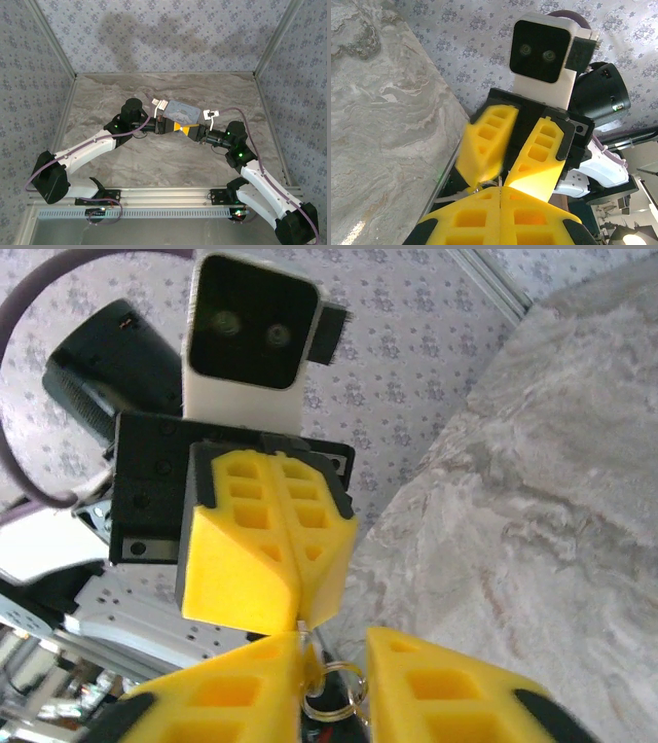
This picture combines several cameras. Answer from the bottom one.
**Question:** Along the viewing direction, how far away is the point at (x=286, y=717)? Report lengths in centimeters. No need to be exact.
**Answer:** 6 cm

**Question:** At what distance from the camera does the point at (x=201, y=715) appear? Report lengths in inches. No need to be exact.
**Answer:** 2 in

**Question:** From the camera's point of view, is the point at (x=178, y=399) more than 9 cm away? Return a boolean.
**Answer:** true

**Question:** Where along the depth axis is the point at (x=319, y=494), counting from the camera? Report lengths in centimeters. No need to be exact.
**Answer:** 13 cm

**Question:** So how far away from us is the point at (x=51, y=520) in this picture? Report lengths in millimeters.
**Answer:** 308 mm

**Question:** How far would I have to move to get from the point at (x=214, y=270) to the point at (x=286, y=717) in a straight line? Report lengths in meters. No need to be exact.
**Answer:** 0.12 m

